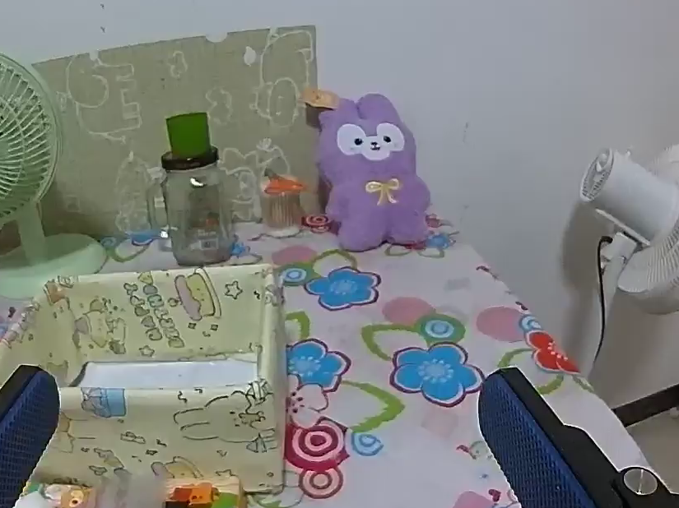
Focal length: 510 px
When adding a border on one side to centre the pale yellow fabric box at column 178, row 315, which side is left without a border, right or left? right
Suppose the photo fades out column by column, beginning on the right. Is the pale yellow fabric box at column 178, row 315 gone before the middle of the picture? no
Explaining to a person looking back at the camera: is the green lid on their left or right relative to the purple plush rabbit? right
